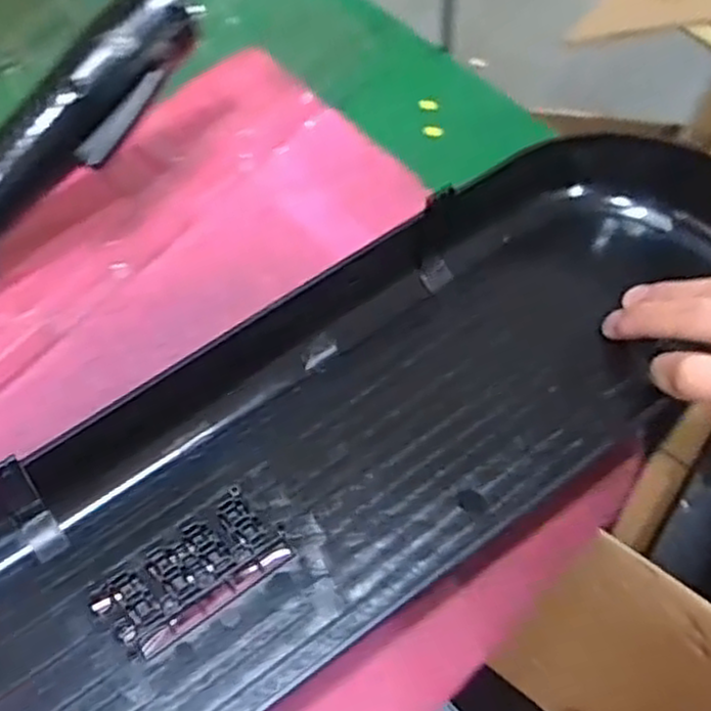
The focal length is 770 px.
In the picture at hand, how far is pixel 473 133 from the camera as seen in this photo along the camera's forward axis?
49.6 centimetres

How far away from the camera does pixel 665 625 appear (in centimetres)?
66.0

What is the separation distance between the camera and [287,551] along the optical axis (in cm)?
32.4

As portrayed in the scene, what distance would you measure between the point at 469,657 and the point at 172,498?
0.152m

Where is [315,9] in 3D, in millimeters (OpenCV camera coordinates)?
(-31, -206, 512)

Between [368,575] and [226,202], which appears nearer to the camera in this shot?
[368,575]

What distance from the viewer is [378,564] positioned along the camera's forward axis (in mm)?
327

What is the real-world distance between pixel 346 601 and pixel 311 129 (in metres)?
0.279

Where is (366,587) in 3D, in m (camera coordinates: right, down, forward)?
(0.003, 0.099, 0.319)

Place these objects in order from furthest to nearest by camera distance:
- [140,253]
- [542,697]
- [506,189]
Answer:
[542,697]
[506,189]
[140,253]

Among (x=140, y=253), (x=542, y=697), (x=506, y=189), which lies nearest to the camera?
(x=140, y=253)

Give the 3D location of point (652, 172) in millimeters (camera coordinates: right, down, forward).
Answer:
(142, -86, 442)

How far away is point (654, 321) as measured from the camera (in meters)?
0.383

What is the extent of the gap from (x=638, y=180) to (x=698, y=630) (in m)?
0.394

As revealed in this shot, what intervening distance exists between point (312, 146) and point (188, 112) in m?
0.075

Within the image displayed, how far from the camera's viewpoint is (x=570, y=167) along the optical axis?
0.447 m

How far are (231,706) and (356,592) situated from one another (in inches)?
2.77

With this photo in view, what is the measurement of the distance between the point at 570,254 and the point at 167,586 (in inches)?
10.78

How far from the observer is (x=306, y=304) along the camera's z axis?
399 mm

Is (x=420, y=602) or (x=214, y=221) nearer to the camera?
(x=420, y=602)

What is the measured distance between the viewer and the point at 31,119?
0.345 m

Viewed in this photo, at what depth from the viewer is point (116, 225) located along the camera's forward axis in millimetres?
408
